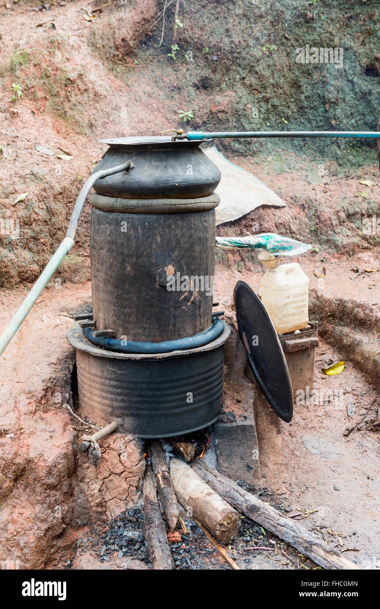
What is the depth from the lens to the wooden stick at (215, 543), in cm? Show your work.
Opposite edges: (193, 517), (237, 569)
Actual size across the view ~ 44.0 cm
Size in the image = sqrt((237 - 193)**2 + (569 - 517)**2) = 68 px
Focal length ~ 490 px
Distance = focal length * actual size / size in the image = 490 * 44.0 / 68 = 317.1 cm
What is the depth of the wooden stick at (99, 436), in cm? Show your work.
Opposite edges: (79, 447), (119, 420)
Actual size across the view ~ 34.9 cm
Size in the image = sqrt((119 - 79)**2 + (447 - 420)**2) = 48 px
Distance = focal length * actual size / size in the image = 490 * 34.9 / 48 = 356.3 cm
